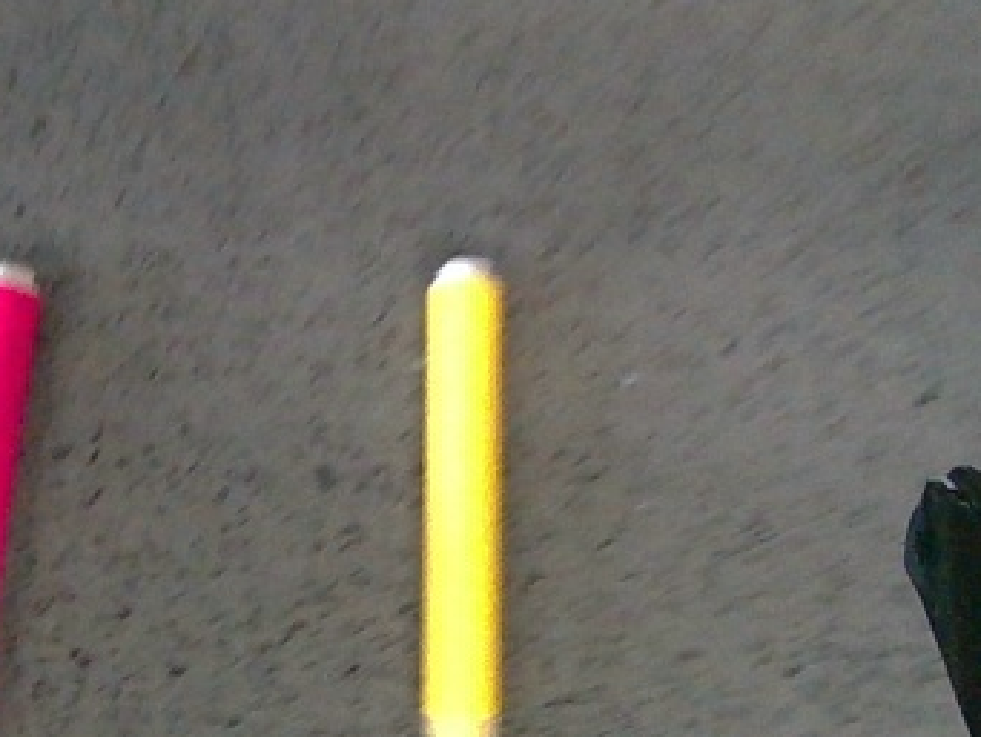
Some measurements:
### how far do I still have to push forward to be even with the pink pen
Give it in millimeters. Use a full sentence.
The fingertips would come level with the pink pen after a forward move of 141 millimeters.

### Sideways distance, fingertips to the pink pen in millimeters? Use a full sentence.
Compared with the fingertips, the pink pen sits off to the side by 81 millimeters left.

